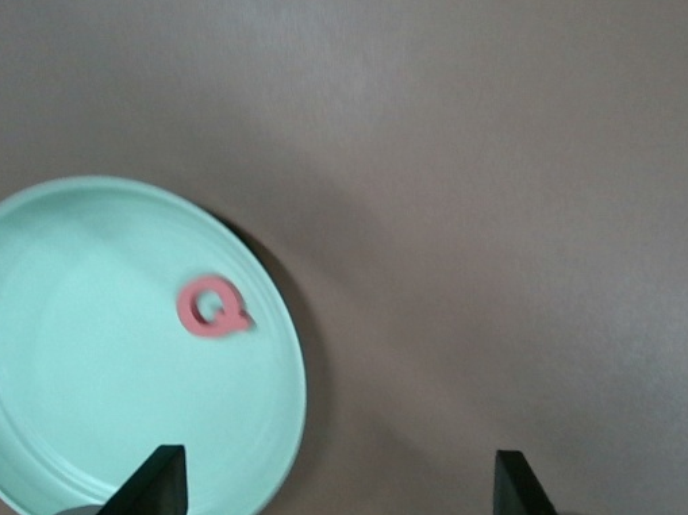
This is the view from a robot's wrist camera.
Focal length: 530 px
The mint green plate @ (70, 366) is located 20.1 cm from the end effector's fingertips.
